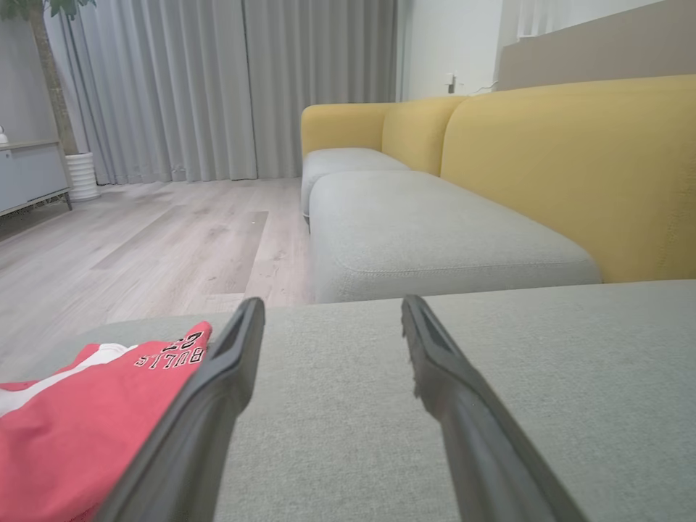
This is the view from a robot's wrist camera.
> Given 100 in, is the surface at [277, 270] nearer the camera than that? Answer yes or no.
yes
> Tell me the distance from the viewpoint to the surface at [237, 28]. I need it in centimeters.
around 325.2 cm
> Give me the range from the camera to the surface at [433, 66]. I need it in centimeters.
around 258.8 cm
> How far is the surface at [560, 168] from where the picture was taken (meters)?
around 0.910 m
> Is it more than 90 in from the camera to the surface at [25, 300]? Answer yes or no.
no
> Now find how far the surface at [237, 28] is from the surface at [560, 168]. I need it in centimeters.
around 339.5 cm
